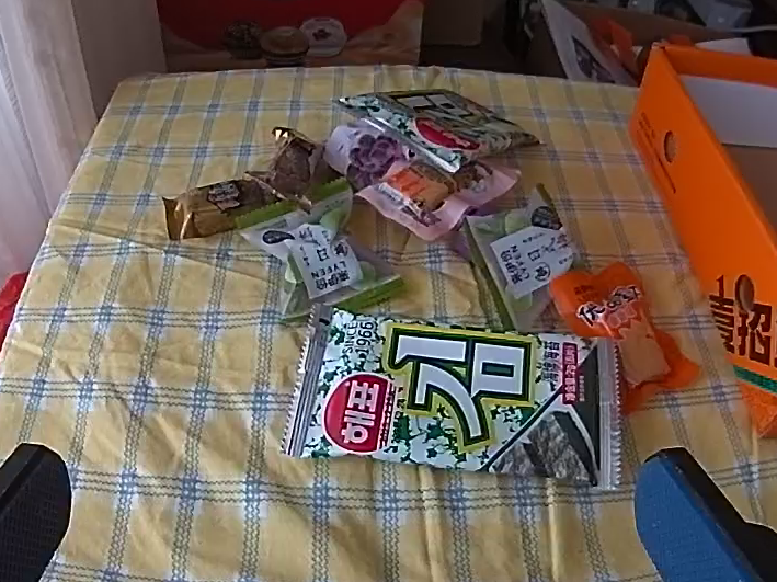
[request] How long is the green-and-white snack packet seen at (389, 390) in reality? I need it in m. Leave out the unit.
[reply] 0.147
[request] Between the orange packet seen at (603, 306) and the green-and-white snack packet seen at (389, 390), how far is it? I need it in m. Leave out the unit.
[reply] 0.117
[request] distance from camera to the green-and-white snack packet seen at (389, 390)? I need it in m. Leave out the unit.
[reply] 0.294
